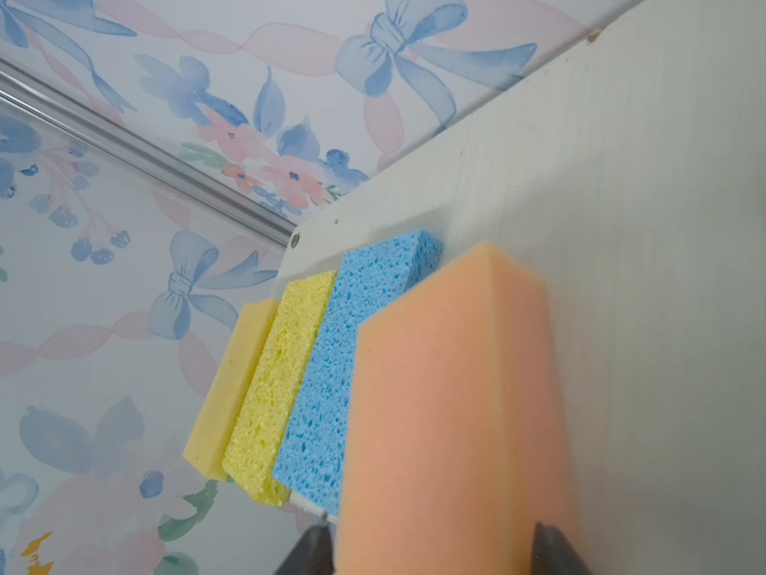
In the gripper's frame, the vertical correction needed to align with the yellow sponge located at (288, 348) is 7 cm down.
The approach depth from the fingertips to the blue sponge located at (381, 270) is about 15 cm.
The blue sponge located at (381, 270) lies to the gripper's left.
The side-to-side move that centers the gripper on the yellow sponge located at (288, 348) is 9 cm to the left.
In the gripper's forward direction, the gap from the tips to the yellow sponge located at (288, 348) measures 17 cm.
